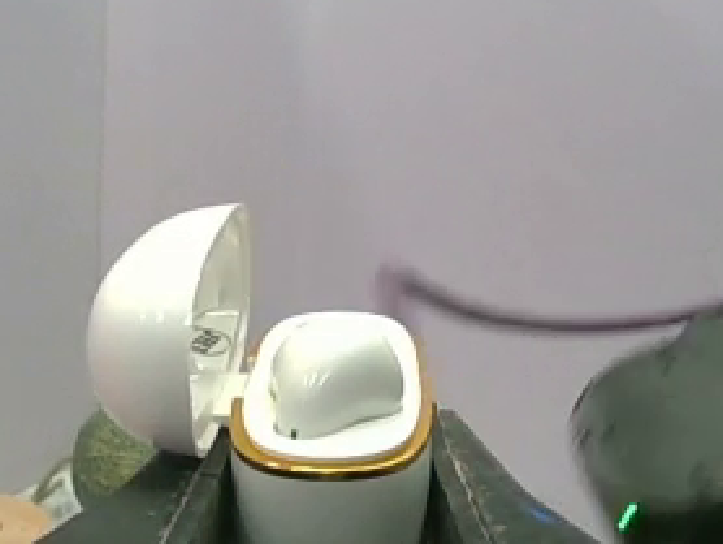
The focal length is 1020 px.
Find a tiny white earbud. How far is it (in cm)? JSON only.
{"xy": [339, 378], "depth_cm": 10.9}
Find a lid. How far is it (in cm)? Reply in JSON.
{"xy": [170, 305], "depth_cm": 10.4}
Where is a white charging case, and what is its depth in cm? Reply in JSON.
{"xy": [331, 508], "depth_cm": 10.5}
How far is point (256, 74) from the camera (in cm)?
93.0
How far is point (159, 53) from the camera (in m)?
0.98
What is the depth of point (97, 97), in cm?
102.2
